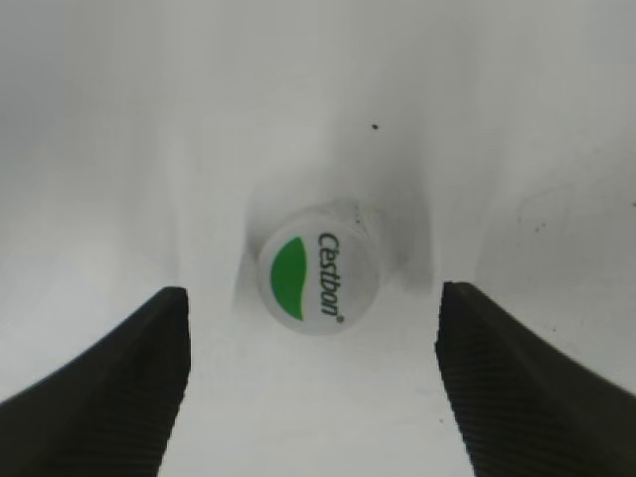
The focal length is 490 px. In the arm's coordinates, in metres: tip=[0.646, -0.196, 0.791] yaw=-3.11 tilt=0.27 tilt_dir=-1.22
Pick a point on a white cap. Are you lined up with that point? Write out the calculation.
White cap: at (319, 270)
Going straight down, the gripper lands at: (315, 322)
Error right in the picture ≈ 0.002 m
Error up in the picture ≈ 0.016 m
Picture right, in the arm's axes = (cos(yaw), sin(yaw)) = (cos(-3.11), sin(-3.11)) = (-1.000, -0.032)
Picture up, in the arm's axes = (-sin(yaw), cos(yaw)) = (0.032, -1.000)
Move = error right * picture right + error up * picture up = 0.002 * (-1.000, -0.032) + 0.016 * (0.032, -1.000) = (-0.001, -0.016) m
Target = tip + move = (0.646, -0.196) + (-0.001, -0.016) = (0.645, -0.212) m
Length of the move = sqrt((-0.001)^2 + (-0.016)^2) = 0.016 m
Lined up (within 0.02 m)? 0.016 < 0.02, so yes
